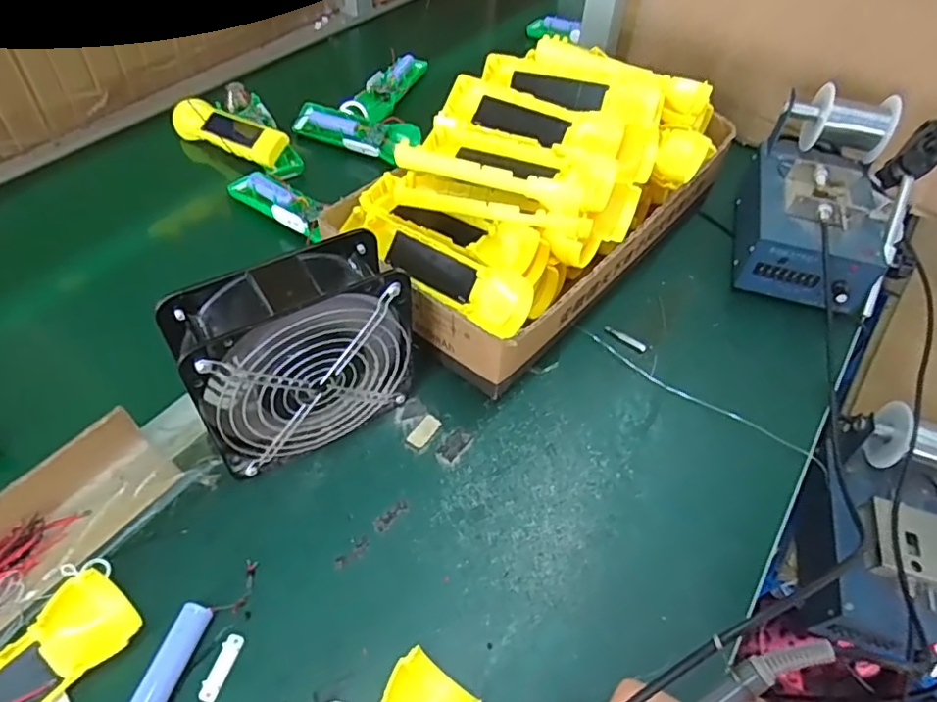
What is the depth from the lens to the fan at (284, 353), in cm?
42.3
